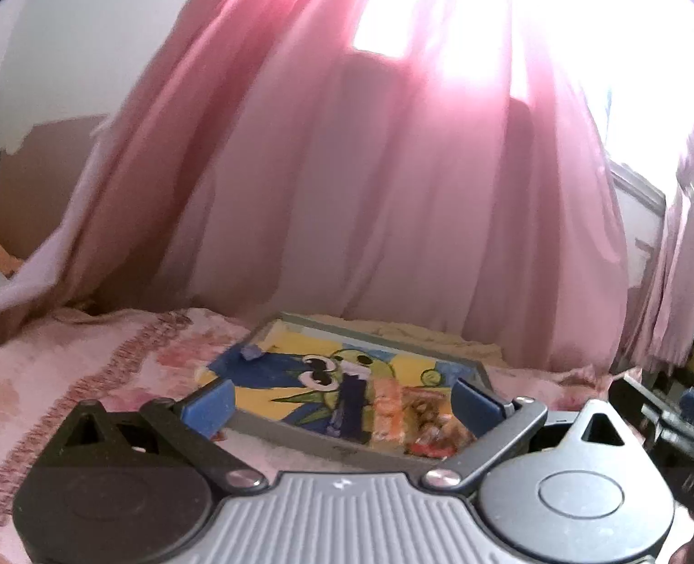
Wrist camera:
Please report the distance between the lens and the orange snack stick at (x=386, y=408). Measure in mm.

360 mm

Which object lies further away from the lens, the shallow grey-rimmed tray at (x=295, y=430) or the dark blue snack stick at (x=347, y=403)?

the dark blue snack stick

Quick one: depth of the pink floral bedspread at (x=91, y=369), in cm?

34.9 cm

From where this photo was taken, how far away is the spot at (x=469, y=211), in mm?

566 mm

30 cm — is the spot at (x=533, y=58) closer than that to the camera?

no

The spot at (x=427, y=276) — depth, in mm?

623 mm

